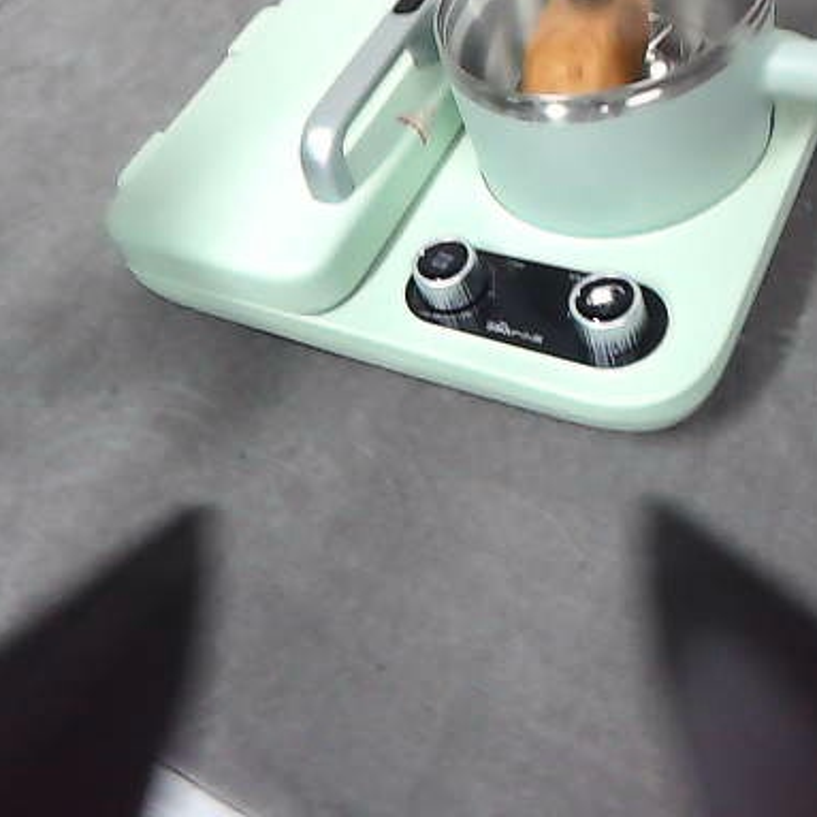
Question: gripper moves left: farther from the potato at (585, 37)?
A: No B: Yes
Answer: B

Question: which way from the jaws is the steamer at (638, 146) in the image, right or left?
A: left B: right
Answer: B

